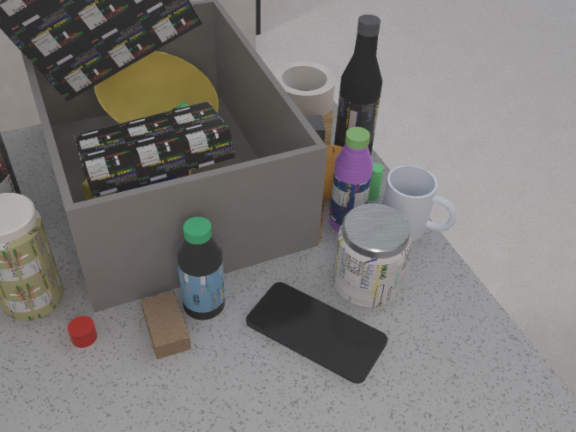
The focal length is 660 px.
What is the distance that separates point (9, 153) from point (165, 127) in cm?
34.7

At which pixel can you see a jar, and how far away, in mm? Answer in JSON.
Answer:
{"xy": [372, 255], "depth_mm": 753}

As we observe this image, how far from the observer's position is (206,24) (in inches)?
41.17

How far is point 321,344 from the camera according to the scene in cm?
76.9

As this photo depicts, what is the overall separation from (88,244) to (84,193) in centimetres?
21.3

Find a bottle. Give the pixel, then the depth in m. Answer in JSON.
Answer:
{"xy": [351, 176], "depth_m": 0.837}

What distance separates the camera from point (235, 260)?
84.3 centimetres

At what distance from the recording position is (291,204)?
2.675ft

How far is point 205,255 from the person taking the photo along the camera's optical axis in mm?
730

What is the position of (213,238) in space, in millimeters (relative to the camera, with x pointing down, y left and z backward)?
(25, 84, -739)

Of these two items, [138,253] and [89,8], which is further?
[89,8]

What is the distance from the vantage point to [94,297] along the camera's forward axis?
78.4 cm

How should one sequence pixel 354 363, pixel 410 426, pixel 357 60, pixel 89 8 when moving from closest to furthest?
pixel 410 426 → pixel 354 363 → pixel 89 8 → pixel 357 60

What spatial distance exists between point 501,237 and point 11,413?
1.856 metres

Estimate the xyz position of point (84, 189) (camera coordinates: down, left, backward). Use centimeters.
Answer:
(-3.6, 28.0, -91.4)

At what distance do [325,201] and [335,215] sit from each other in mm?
66

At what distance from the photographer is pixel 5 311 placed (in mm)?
781

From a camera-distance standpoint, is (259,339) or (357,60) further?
(357,60)

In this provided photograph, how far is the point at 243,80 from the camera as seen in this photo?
38.61 inches
